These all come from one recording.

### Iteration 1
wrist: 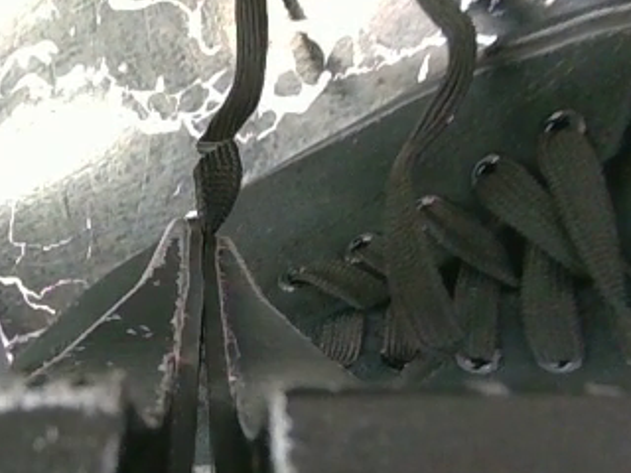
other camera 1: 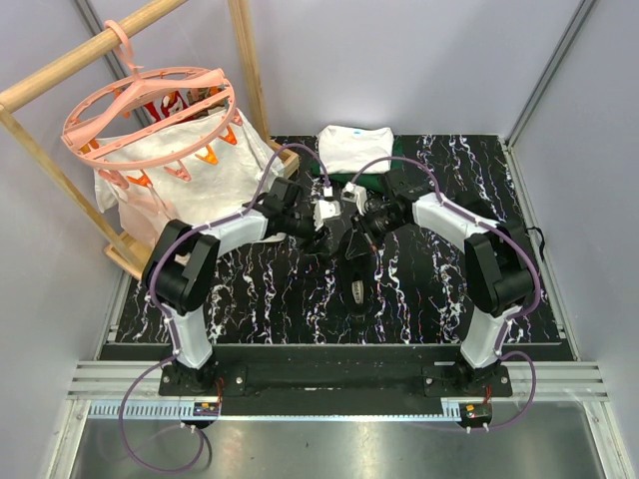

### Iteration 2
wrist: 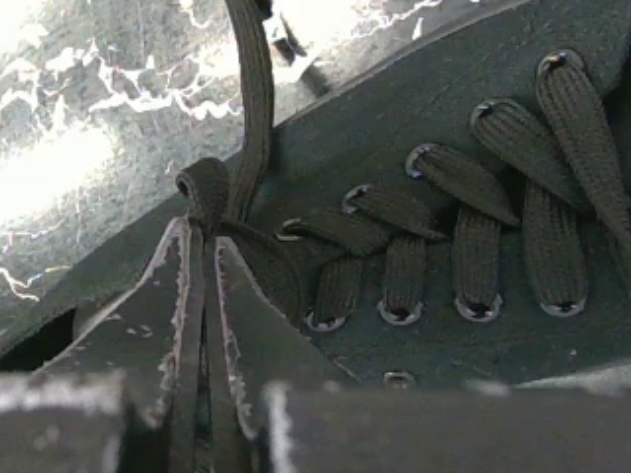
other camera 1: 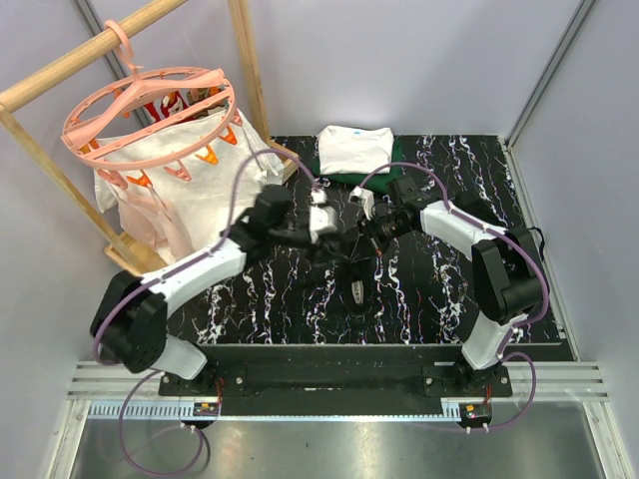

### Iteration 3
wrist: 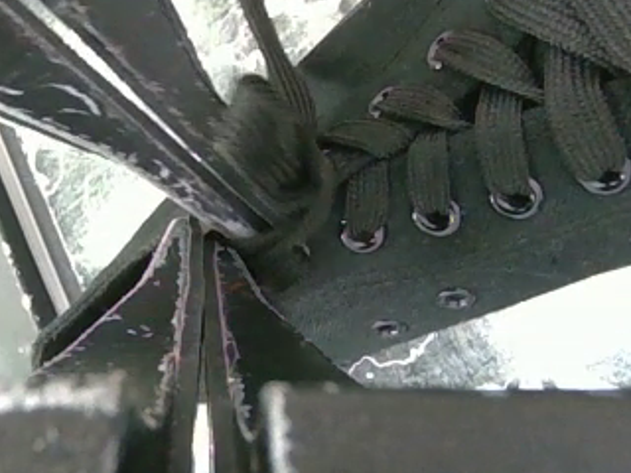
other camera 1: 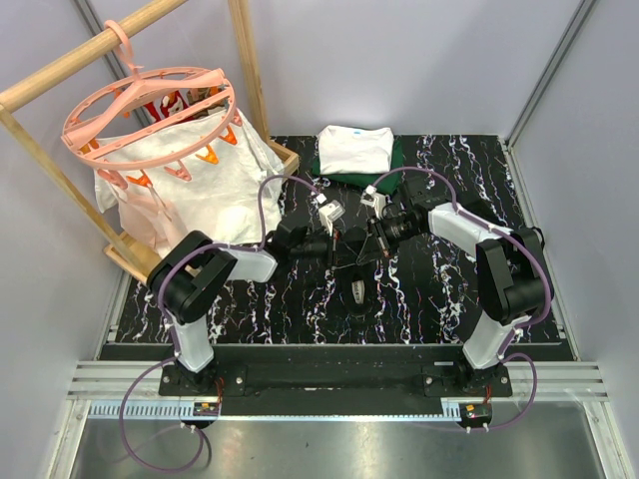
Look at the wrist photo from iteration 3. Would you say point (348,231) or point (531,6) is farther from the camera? Point (348,231)
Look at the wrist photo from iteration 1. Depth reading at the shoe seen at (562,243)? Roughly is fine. About 16 centimetres
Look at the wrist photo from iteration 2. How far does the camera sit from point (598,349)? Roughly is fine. About 17 centimetres
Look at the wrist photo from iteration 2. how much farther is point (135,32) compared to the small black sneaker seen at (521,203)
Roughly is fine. About 10 centimetres
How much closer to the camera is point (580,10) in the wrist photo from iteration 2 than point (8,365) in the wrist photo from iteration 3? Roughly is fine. 21 centimetres
